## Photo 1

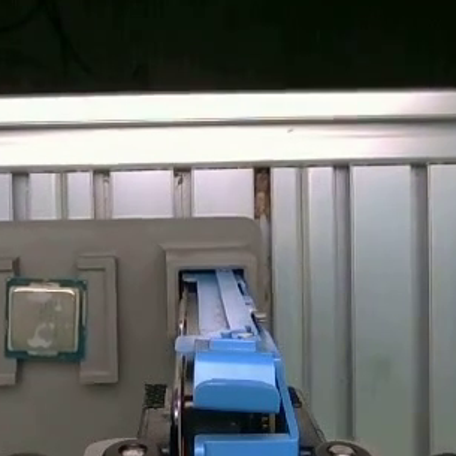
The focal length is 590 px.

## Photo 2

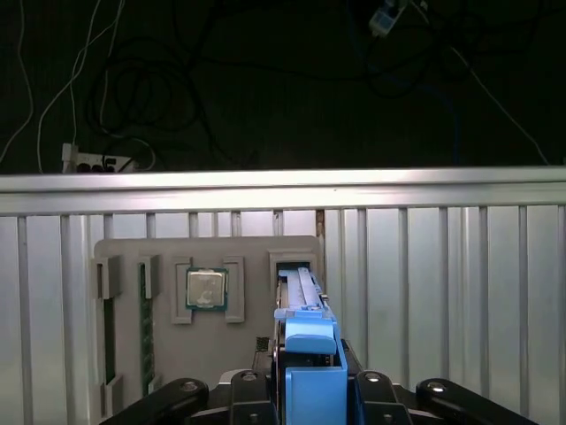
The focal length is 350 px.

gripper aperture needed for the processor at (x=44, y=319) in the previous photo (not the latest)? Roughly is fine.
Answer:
About 4 centimetres, judging by the image.
